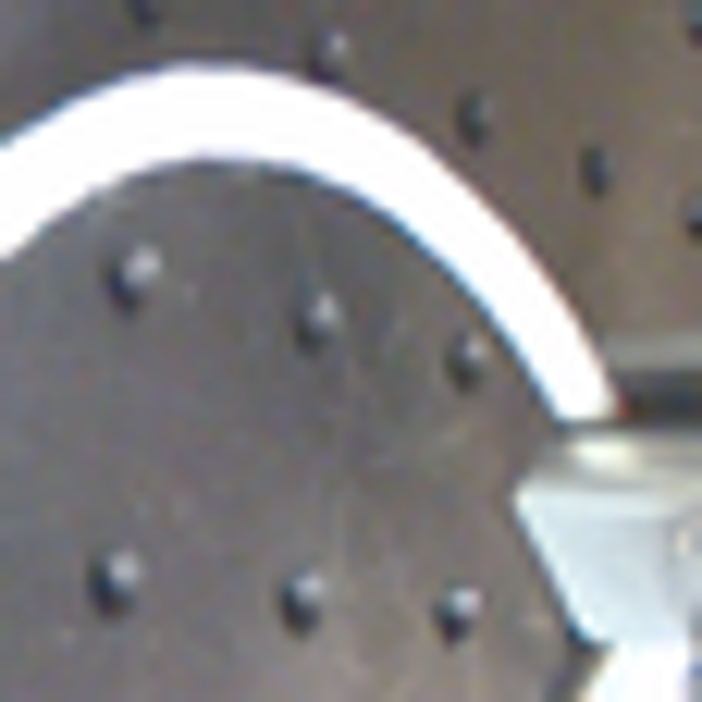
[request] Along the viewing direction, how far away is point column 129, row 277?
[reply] 13.9 cm
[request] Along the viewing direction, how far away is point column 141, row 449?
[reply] 13.6 cm
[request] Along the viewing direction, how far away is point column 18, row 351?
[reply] 12.8 cm
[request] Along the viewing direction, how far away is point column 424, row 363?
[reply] 16.1 cm
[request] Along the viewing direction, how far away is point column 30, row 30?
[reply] 13.1 cm
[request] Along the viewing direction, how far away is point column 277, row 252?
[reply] 14.8 cm
